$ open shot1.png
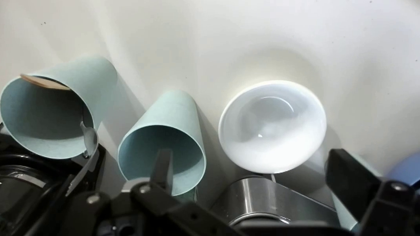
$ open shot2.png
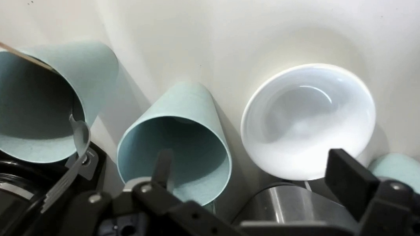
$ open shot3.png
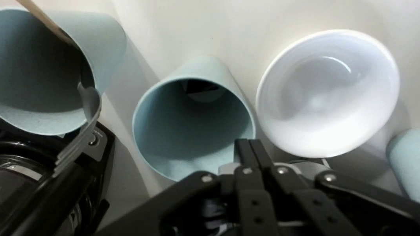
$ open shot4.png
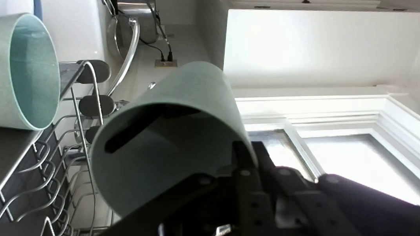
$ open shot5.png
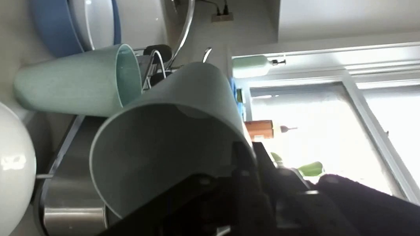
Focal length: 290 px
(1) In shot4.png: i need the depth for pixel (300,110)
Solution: The depth is 125.6cm.
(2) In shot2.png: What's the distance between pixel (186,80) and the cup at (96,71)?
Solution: The distance is about 10.8cm.
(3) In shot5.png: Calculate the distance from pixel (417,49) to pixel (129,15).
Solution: Somewhere around 112.6cm.
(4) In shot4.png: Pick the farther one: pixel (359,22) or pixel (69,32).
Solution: It's pixel (359,22).
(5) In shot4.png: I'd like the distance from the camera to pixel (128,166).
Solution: Somewhere near 17.6cm.
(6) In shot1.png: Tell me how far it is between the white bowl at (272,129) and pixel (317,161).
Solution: roughly 9.0cm
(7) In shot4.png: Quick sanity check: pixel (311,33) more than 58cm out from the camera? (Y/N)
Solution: Y
